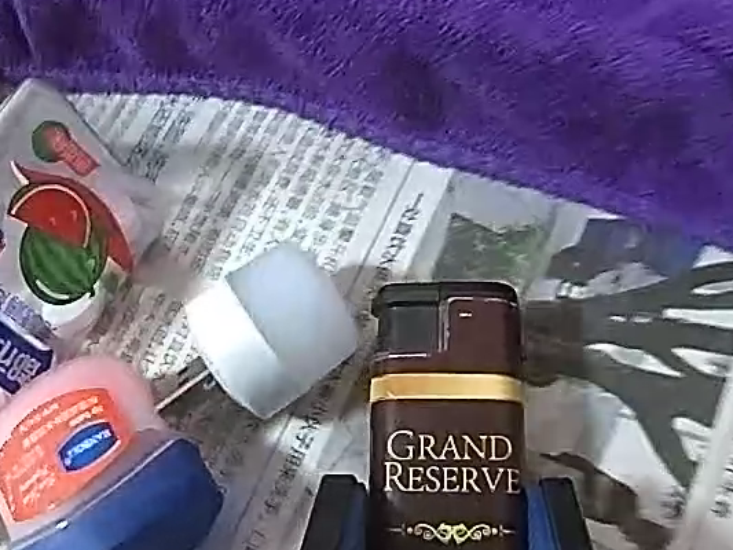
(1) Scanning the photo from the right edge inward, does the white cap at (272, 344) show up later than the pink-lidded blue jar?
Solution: no
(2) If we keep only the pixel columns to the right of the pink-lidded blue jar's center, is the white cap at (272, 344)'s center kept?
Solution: yes
